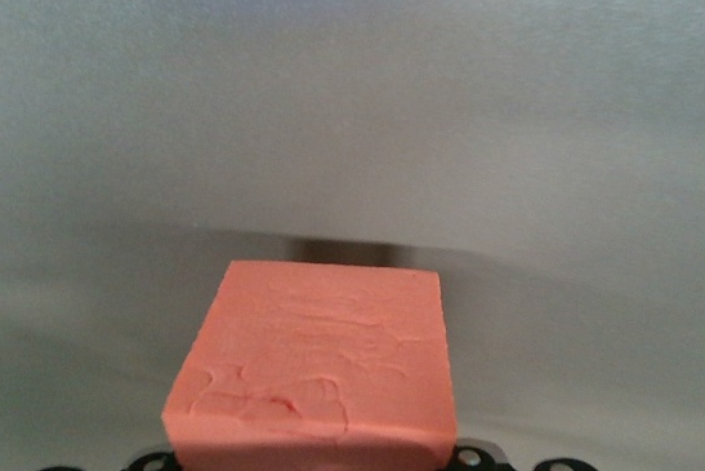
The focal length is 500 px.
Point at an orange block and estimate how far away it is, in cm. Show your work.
Location: (309, 409)
Endpoints: (169, 398), (451, 398)
Apparent span = 451 - 169 = 282 px
Real span ≈ 6.1 cm
Depth = focal length * real span / apparent span = 500 * 6.1 / 282 = 10.8 cm
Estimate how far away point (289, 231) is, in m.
0.177
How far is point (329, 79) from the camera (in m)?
0.153
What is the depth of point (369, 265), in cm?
17.8
